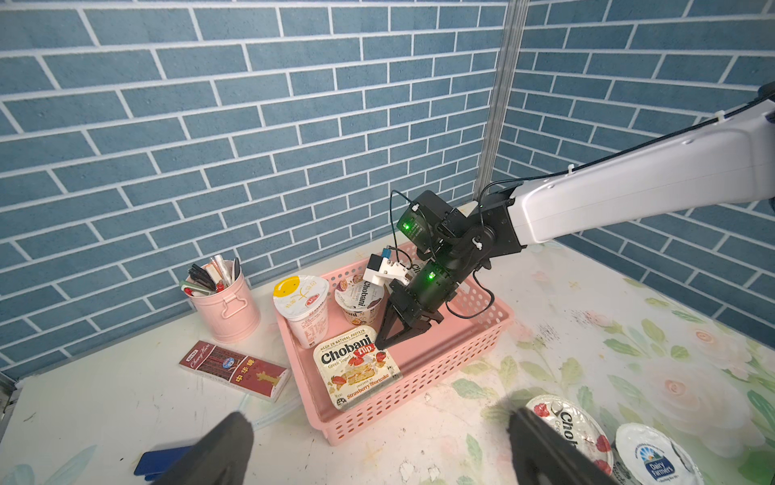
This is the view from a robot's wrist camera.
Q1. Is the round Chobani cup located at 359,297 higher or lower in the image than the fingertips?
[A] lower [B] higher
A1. B

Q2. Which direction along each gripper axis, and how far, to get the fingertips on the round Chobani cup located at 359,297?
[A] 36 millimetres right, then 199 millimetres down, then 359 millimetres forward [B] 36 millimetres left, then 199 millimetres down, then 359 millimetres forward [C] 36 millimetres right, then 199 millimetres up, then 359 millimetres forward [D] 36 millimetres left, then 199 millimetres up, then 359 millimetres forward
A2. B

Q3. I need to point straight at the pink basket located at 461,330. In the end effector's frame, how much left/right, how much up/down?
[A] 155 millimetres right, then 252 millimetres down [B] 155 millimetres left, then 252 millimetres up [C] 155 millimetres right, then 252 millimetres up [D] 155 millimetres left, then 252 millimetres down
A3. A

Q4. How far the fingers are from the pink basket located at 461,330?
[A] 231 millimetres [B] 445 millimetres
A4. B

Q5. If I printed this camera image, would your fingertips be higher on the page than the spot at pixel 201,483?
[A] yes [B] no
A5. A

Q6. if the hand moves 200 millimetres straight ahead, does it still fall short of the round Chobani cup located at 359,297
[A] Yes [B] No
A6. A

